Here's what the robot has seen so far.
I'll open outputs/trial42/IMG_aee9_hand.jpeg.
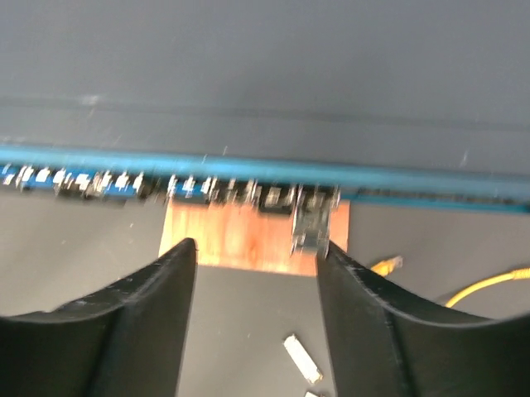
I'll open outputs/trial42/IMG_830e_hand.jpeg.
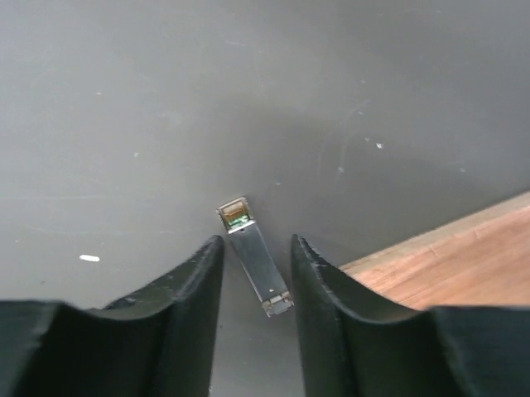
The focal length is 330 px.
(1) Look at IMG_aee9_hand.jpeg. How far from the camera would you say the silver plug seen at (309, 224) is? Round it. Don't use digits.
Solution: twelve centimetres
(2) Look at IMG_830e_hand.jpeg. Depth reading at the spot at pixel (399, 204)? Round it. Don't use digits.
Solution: sixteen centimetres
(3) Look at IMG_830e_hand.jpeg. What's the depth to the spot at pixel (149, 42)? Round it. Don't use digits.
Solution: thirteen centimetres
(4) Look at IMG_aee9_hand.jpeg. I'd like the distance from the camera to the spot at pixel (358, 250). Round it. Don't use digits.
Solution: thirty-eight centimetres
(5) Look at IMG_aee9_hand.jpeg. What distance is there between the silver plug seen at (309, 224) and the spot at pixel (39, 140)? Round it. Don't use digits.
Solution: nine centimetres
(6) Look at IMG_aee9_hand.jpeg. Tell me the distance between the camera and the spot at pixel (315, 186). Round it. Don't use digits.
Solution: eleven centimetres
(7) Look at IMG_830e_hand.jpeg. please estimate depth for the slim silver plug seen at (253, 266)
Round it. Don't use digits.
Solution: fifteen centimetres
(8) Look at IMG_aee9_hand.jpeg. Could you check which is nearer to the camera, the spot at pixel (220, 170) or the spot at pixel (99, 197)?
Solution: the spot at pixel (220, 170)
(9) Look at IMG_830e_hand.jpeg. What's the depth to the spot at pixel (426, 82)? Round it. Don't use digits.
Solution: fifteen centimetres
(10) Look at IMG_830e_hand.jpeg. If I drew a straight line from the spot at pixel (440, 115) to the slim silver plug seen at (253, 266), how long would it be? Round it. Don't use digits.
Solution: eleven centimetres
